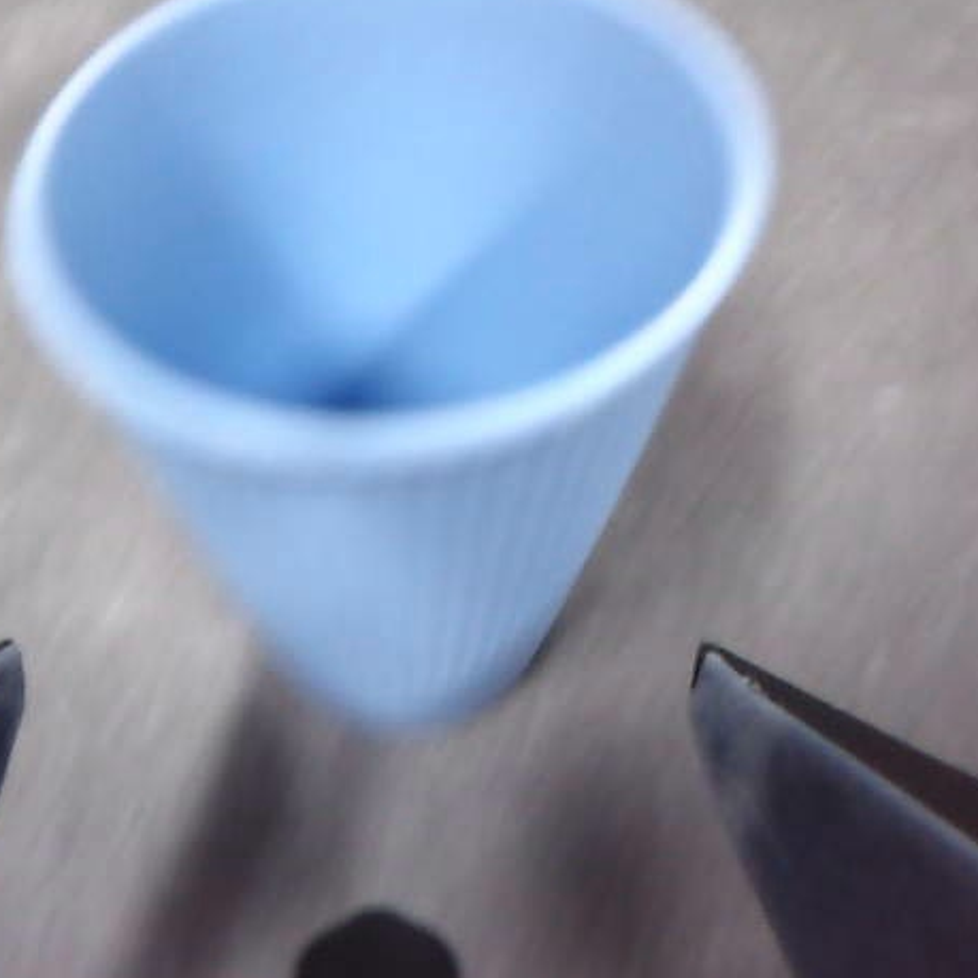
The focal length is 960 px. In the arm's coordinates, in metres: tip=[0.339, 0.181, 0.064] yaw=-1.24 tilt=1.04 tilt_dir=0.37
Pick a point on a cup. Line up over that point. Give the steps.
Cup: pixel (380, 243)
Spot straight below the gripper: (361, 666)
Error right in the image: about 0.003 m
Error up in the image: about 0.068 m
Image right, in the arm's axes = (cos(yaw), sin(yaw)) = (cos(-1.24), sin(-1.24)) = (0.325, -0.946)
Image up, in the arm's axes = (-sin(yaw), cos(yaw)) = (0.946, 0.325)
Move = error right * image right + error up * image up = 0.003 * (0.325, -0.946) + 0.068 * (0.946, 0.325) = (0.065, 0.019) m
New position = tip + move = (0.339, 0.181) + (0.065, 0.019) = (0.404, 0.200) m
Distance to move = sqrt(0.065^2 + 0.019^2) = 0.068 m
Lined up to begin with (within 0.02 m)? 0.068 >= 0.02, so no
